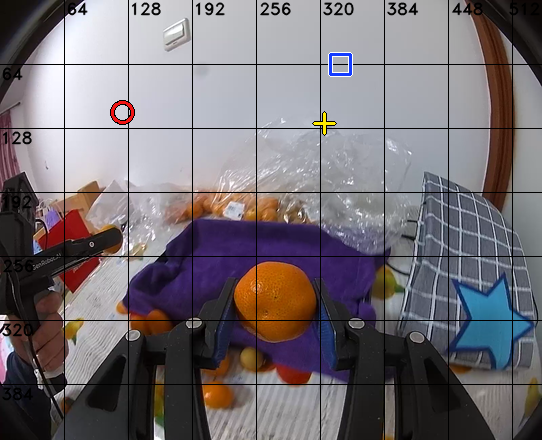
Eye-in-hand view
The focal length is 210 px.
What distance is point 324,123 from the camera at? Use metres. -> 0.407
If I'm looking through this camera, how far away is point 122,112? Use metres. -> 0.504
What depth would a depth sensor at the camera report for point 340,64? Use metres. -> 0.319
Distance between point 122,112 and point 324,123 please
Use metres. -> 0.687
